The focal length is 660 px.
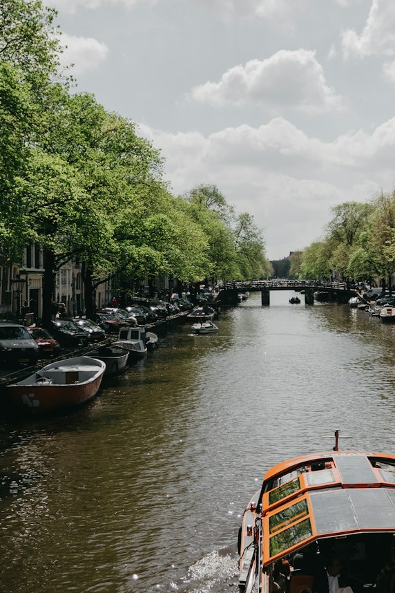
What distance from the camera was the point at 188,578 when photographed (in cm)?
1309

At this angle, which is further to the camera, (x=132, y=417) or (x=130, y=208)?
(x=130, y=208)

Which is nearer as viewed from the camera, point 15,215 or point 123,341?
point 15,215

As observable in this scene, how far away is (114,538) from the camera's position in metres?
15.2

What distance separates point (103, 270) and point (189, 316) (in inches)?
1067

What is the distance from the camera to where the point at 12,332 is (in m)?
36.1

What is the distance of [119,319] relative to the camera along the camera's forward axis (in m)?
56.7

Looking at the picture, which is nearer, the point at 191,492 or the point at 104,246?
the point at 191,492

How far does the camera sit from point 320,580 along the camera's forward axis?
970 centimetres

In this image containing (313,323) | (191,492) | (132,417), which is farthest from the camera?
(313,323)

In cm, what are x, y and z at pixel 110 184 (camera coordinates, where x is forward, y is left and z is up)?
(4330, 567, 741)

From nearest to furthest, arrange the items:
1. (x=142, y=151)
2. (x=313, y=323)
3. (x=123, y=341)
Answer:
(x=123, y=341)
(x=142, y=151)
(x=313, y=323)

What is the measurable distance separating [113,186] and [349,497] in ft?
121

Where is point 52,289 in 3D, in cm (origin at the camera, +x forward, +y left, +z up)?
(4336, 932, 54)

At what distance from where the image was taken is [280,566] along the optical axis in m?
10.1

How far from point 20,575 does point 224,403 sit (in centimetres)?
1725

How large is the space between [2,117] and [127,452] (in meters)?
14.6

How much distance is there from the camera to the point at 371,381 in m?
35.1

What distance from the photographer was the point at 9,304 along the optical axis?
2424 inches

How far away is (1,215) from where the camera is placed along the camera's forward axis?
26706mm

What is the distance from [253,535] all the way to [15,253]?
21768 millimetres

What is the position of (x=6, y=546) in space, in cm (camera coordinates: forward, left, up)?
(1486, 404, -529)

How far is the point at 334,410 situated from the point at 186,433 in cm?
716
